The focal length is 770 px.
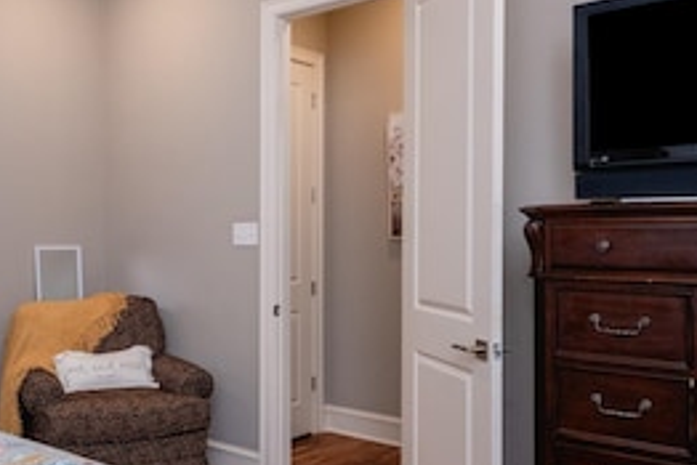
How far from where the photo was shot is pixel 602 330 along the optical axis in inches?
95.5

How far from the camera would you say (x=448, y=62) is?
2901 millimetres

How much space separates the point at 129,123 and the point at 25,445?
2803 mm

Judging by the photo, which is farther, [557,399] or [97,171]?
[97,171]

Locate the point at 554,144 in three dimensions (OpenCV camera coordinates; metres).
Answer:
(0.68, -0.30, 2.95)

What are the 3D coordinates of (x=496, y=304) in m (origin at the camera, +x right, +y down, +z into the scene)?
(0.44, 0.23, 2.64)

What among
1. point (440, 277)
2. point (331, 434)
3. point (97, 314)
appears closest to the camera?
point (440, 277)

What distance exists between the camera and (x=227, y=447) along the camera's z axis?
3830 mm

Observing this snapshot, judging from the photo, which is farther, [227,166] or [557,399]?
[227,166]

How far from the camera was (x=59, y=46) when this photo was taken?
13.1 ft

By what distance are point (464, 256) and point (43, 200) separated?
90.7 inches

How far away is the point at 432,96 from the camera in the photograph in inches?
119

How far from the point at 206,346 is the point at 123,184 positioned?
1046 mm

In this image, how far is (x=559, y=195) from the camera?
115 inches

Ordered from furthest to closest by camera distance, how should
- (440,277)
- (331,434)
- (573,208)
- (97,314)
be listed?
(331,434)
(97,314)
(440,277)
(573,208)

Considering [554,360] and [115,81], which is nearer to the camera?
[554,360]

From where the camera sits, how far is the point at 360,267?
485cm

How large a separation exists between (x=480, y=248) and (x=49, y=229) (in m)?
2.37

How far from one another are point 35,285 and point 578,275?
2698mm

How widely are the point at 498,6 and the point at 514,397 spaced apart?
1.38 m

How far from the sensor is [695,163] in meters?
2.51

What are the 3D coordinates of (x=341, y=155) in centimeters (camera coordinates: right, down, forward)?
(-7, -47, 487)

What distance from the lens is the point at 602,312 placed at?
2.42 meters
